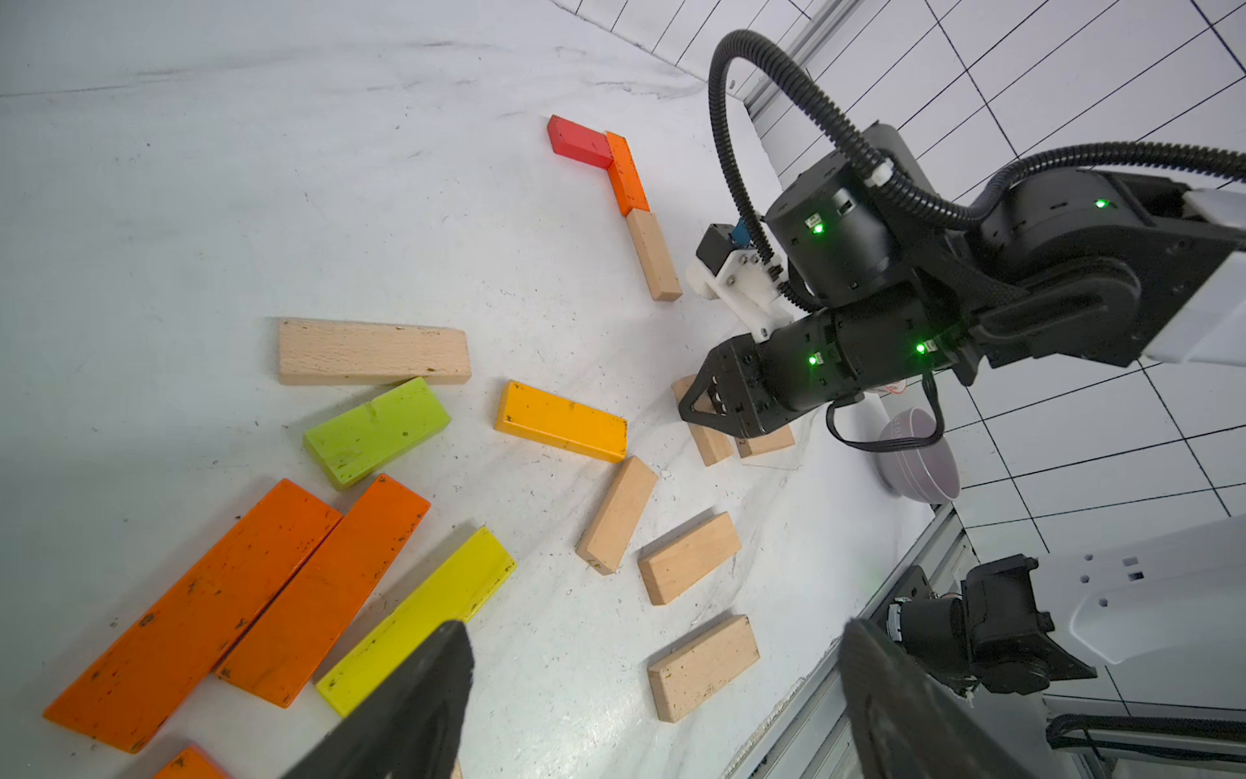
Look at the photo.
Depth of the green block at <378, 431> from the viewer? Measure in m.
0.222 m
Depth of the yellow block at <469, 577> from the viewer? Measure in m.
0.224 m
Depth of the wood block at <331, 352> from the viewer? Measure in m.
0.222 m
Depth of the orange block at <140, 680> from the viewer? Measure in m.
0.151 m
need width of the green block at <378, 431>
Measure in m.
0.030 m
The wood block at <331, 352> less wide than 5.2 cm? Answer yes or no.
yes
